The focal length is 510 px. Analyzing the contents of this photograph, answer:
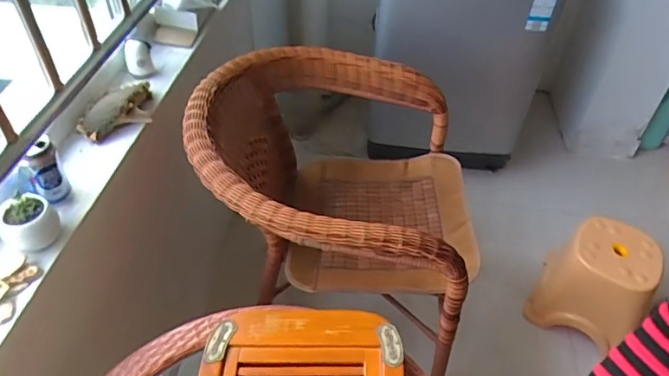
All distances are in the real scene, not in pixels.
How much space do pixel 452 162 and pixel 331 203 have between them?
0.345 meters

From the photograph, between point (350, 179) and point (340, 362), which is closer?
point (340, 362)

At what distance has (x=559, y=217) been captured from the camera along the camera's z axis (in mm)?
2024

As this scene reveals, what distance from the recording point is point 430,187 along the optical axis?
4.322 ft

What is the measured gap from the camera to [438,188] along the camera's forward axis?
1309 millimetres

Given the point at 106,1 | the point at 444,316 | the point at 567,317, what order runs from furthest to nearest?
1. the point at 567,317
2. the point at 106,1
3. the point at 444,316

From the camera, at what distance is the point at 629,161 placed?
207.0 centimetres

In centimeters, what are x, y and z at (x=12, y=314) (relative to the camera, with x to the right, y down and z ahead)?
(-45.7, 18.0, 74.5)

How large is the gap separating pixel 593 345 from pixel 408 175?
0.830 metres

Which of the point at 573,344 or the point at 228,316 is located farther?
the point at 573,344

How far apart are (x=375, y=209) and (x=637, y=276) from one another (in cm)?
73.3

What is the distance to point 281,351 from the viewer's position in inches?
30.60

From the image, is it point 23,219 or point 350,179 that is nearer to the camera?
point 23,219

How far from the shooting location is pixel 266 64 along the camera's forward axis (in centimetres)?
121.7

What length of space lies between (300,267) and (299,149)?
47.53 inches

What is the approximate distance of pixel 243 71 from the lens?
117.4 centimetres

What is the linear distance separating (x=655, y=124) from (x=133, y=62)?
77.87 inches

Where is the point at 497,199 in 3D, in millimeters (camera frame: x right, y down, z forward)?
(652, 47, 1994)

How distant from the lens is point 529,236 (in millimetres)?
1970

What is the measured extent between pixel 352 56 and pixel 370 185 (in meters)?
0.340

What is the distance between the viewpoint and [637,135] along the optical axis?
6.669ft

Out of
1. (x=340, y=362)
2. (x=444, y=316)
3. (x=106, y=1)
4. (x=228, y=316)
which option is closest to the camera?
(x=340, y=362)

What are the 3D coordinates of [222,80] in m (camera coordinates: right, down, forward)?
(-0.246, -0.238, 1.127)
